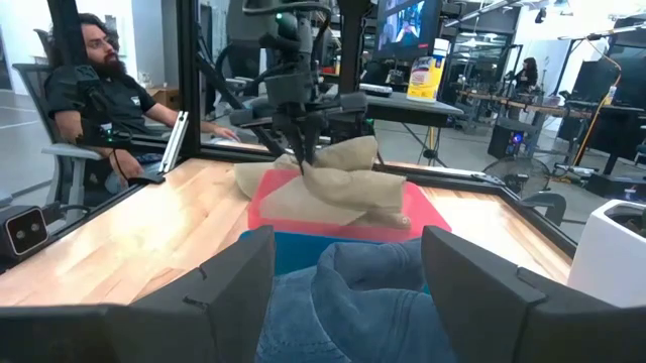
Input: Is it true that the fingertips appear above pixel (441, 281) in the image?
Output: yes
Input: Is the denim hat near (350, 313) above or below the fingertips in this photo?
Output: below
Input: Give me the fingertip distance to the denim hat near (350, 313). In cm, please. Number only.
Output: 14.5
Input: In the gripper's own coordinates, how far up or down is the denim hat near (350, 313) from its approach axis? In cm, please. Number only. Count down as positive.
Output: 11.3
